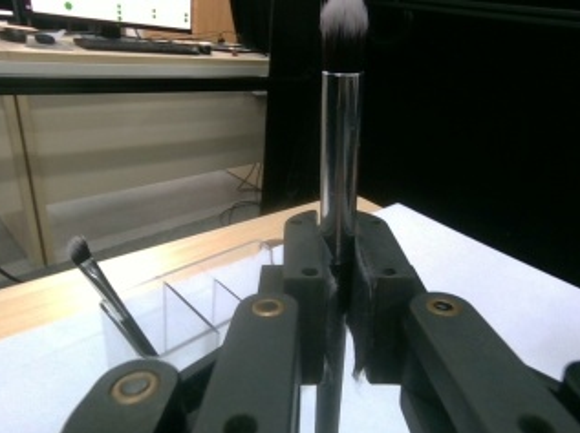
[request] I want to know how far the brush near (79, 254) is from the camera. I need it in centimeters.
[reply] 21.5
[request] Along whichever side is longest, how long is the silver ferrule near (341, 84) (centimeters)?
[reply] 4.1
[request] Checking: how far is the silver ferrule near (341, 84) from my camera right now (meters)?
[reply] 0.080
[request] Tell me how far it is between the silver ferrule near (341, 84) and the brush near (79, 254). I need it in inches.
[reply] 7.5
